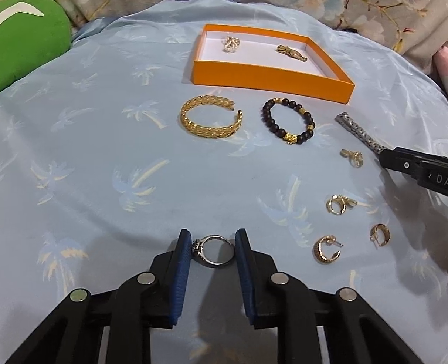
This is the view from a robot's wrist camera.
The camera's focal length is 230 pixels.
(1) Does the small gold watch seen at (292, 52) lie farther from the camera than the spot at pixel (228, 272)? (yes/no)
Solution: Yes
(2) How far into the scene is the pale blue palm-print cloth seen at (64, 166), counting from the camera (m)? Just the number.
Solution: 0.15
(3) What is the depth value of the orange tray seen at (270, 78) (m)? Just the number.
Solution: 0.24
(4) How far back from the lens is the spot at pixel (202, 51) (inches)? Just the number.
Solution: 12
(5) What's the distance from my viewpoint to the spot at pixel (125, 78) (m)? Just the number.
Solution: 0.25
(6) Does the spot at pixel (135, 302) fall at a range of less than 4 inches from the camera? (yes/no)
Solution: Yes
